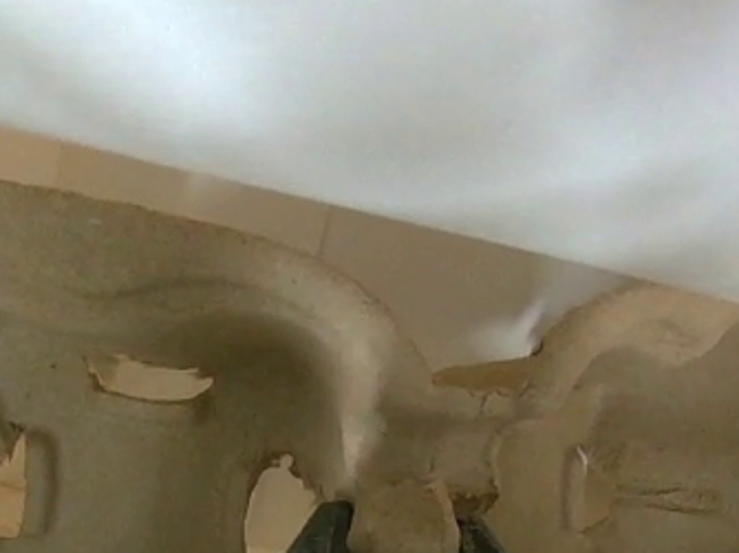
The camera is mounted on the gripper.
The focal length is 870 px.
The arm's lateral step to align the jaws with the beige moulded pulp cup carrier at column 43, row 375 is 2.3 inches to the left.
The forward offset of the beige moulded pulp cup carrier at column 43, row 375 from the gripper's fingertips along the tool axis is 0.6 inches.
